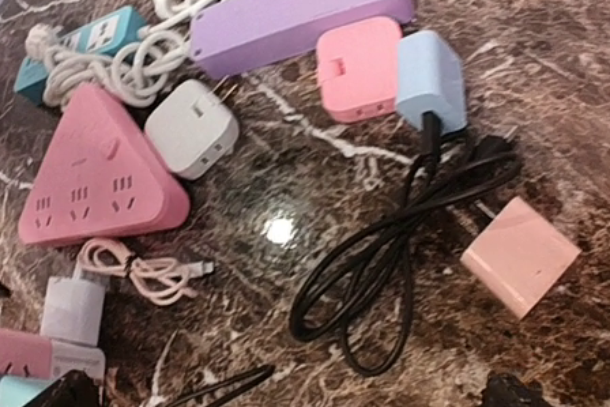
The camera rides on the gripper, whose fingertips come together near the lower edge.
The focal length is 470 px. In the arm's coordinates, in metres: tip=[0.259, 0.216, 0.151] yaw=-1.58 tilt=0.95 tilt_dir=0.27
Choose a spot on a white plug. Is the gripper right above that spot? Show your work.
White plug: pixel (191, 129)
Where the gripper would land: (398, 385)
Gap right in the picture ≈ -0.123 m
Gap up in the picture ≈ 0.165 m
Picture right, in the arm's axes = (cos(yaw), sin(yaw)) = (cos(-1.58), sin(-1.58)) = (-0.009, -1.000)
Picture up, in the arm's axes = (-sin(yaw), cos(yaw)) = (1.000, -0.009)
Move = gap right * picture right + gap up * picture up = -0.123 * (-0.009, -1.000) + 0.165 * (1.000, -0.009) = (0.166, 0.122) m
Target = tip + move = (0.259, 0.216) + (0.166, 0.122) = (0.425, 0.338) m
Distance to move = sqrt(0.166^2 + 0.122^2) = 0.206 m
Lined up (within 0.02 m)? 0.206 >= 0.02, so no
